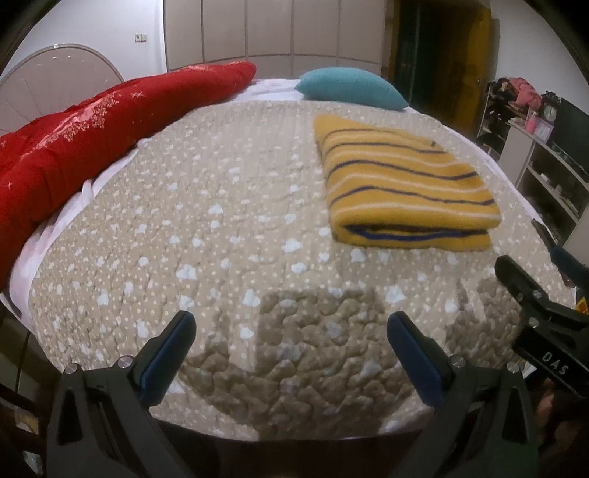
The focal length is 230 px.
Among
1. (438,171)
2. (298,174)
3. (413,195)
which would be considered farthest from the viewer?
(298,174)

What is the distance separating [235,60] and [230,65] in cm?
118.9

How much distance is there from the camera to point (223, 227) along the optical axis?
234 millimetres

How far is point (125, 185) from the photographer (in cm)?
30.6

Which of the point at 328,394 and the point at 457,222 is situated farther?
the point at 457,222

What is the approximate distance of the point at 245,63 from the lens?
3.310 ft

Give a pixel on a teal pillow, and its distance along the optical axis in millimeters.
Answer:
(350,86), 689 millimeters

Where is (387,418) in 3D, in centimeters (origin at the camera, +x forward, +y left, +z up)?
(11.6, -6.9, -12.2)

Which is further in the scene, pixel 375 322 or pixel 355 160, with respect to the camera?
pixel 355 160

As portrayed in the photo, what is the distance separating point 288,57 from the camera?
5.423 ft

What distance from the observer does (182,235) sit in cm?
22.2

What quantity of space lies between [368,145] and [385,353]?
228mm

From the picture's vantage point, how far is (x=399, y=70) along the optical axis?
2.271 metres

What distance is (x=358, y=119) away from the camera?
53.0 cm

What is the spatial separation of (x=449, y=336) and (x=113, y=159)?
671 millimetres

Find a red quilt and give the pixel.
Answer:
(92, 132)

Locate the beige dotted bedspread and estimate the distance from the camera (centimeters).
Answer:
(221, 228), 23.3 centimeters

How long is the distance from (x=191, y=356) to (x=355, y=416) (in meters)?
0.124

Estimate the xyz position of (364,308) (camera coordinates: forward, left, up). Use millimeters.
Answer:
(173, -59, -49)

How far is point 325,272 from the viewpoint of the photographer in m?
0.194
